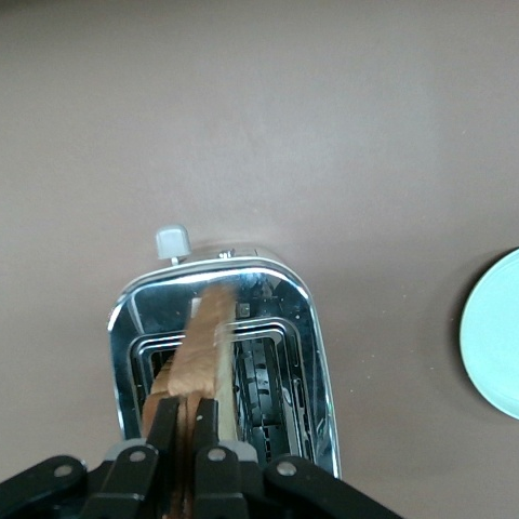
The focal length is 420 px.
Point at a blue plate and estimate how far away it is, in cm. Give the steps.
Location: (508, 318)
Opposite edges: (507, 255), (507, 413)
Size in the image = 413 - 255 = 158 px
Physical size ≈ 17.0 cm
Distance from the camera = focal length * physical size / size in the image = 420 * 17.0 / 158 = 45.2 cm
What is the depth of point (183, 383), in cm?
16.0
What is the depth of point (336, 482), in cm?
10.3
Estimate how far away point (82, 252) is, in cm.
47.8
